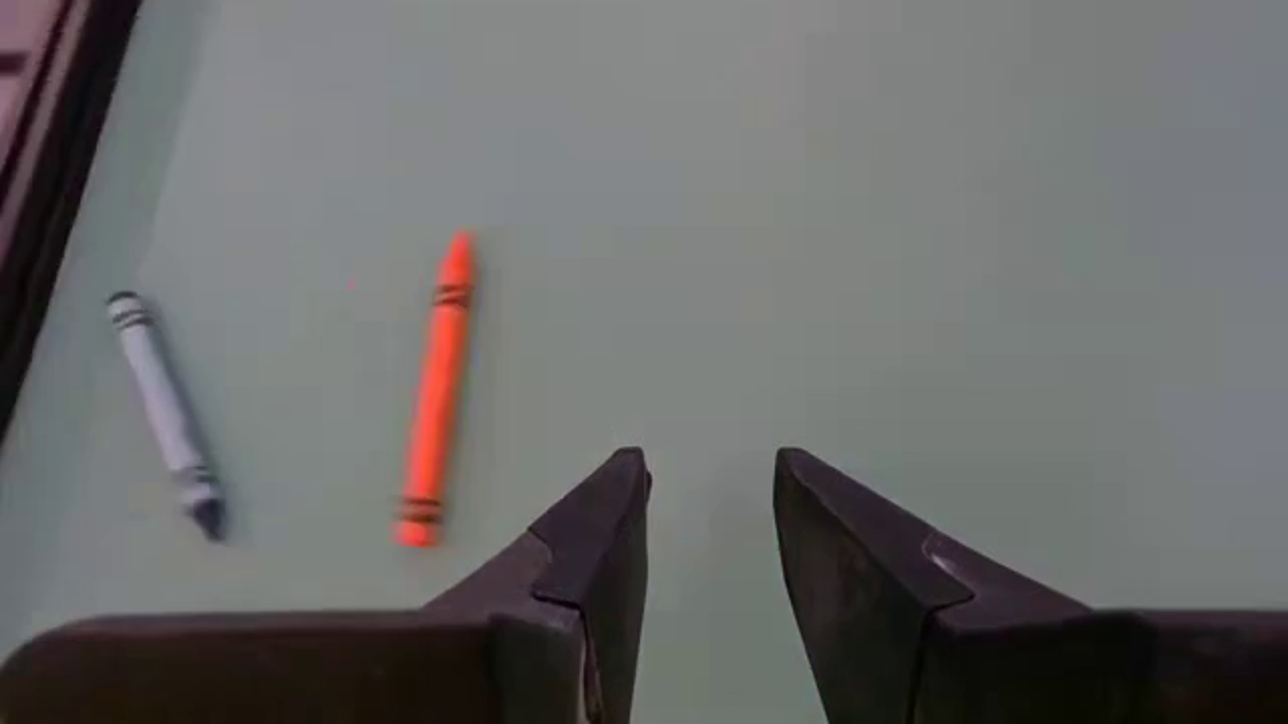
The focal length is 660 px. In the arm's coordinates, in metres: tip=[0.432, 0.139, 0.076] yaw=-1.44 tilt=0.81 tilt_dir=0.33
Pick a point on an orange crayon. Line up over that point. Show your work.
Orange crayon: at (445, 354)
Spot straight below the gripper: (739, 541)
Error right in the image ≈ -0.079 m
Error up in the image ≈ 0.053 m
Image right, in the arm's axes = (cos(yaw), sin(yaw)) = (cos(-1.44), sin(-1.44)) = (0.130, -0.991)
Image up, in the arm's axes = (-sin(yaw), cos(yaw)) = (0.991, 0.130)
Move = error right · image right + error up · image up = -0.079 · (0.130, -0.991) + 0.053 · (0.991, 0.130) = (0.042, 0.085) m
New position = tip + move = (0.432, 0.139) + (0.042, 0.085) = (0.474, 0.224) m
Distance to move = √(0.042² + 0.085²) = 0.095 m
Already lined up (within 0.02 m)? 0.095 ≥ 0.02, so no
